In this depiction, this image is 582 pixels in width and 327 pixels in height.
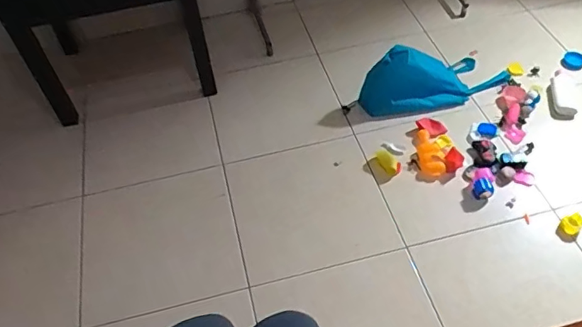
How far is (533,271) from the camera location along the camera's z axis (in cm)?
122.4

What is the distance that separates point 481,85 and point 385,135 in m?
0.42

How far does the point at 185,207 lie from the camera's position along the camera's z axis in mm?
1423

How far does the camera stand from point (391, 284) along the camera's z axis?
1258 mm

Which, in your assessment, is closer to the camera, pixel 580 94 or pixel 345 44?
pixel 580 94

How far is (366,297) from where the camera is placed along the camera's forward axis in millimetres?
1257

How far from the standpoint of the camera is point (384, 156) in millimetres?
1473

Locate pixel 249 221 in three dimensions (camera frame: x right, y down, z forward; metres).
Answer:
(-0.116, 0.162, 1.418)

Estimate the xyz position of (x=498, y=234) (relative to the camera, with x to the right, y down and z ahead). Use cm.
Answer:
(53.5, 18.4, 129.9)

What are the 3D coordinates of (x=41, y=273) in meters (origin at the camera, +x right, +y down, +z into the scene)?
(-0.685, 0.303, 1.385)

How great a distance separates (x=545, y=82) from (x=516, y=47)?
0.21m

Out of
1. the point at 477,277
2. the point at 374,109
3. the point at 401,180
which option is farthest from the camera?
the point at 374,109

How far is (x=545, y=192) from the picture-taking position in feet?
4.52

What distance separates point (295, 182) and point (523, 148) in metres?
0.68

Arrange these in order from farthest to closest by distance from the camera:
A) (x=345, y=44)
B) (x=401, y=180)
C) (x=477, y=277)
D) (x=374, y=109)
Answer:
(x=345, y=44), (x=374, y=109), (x=401, y=180), (x=477, y=277)

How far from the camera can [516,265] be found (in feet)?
4.07

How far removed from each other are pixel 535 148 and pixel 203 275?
1015 mm

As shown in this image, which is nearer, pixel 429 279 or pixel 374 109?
pixel 429 279

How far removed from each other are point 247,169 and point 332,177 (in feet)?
0.84

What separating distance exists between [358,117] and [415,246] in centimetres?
48.7

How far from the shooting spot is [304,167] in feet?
4.93

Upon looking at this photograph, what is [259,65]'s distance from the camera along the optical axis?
1839 mm

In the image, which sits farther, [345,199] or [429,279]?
[345,199]
